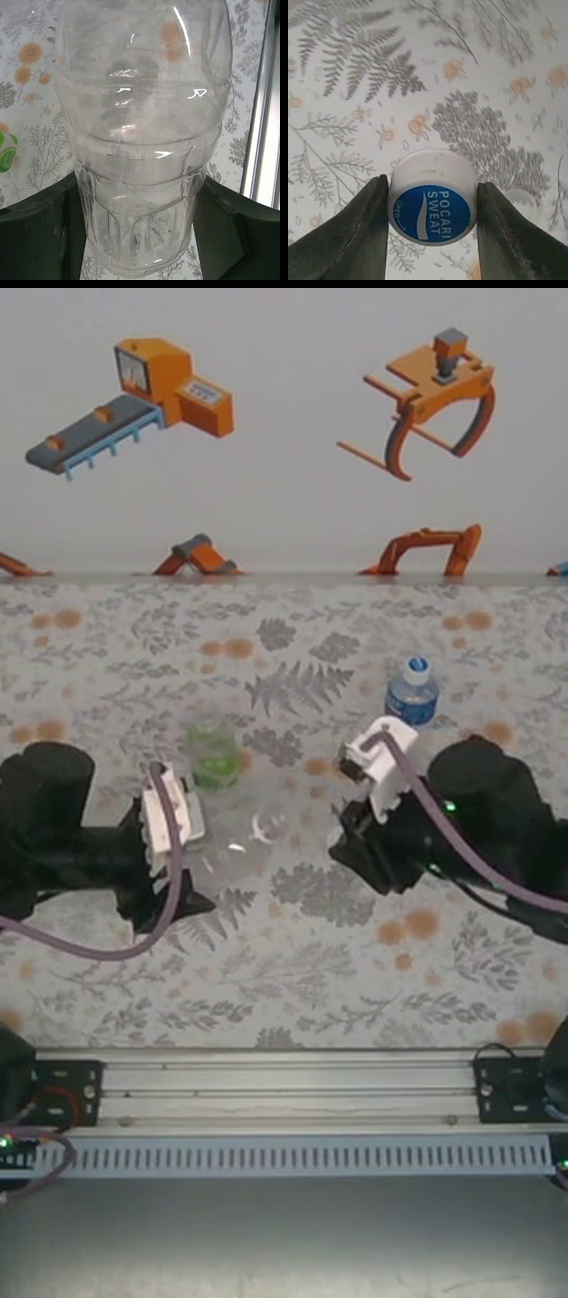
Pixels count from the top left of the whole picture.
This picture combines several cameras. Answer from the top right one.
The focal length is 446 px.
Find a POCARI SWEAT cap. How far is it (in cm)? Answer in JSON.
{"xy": [433, 214], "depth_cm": 13.9}
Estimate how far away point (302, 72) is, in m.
0.401
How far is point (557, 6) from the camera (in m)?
0.406
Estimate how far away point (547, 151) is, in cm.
38.3
